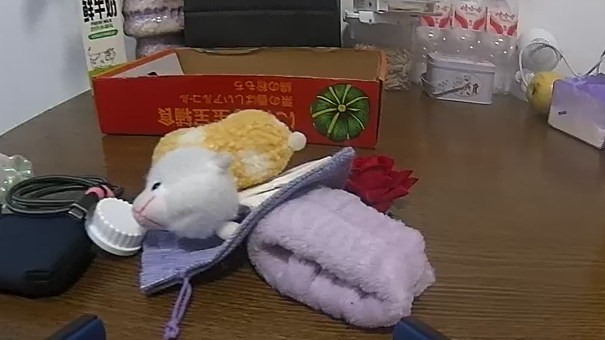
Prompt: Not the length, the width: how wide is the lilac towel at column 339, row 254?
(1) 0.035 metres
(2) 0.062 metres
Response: (2) 0.062 metres

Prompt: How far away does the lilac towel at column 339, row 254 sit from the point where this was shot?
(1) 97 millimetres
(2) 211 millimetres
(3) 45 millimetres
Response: (2) 211 millimetres

